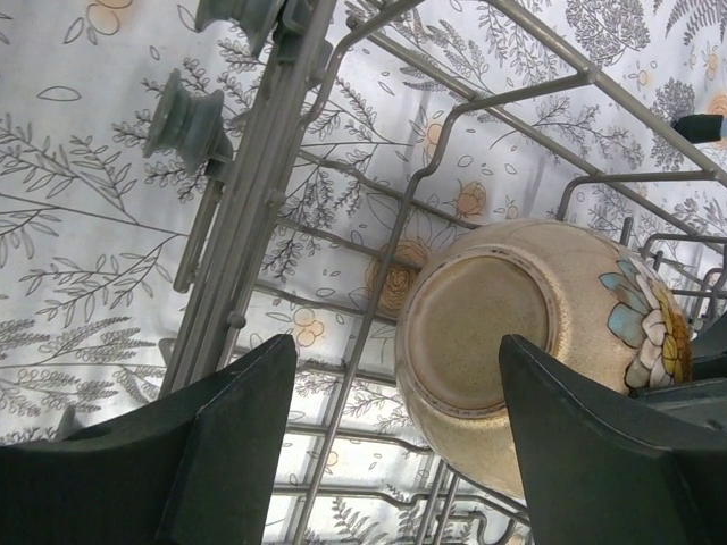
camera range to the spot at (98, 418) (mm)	189
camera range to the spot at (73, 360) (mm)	183
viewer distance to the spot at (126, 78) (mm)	178
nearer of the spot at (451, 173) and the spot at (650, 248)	spot at (451, 173)
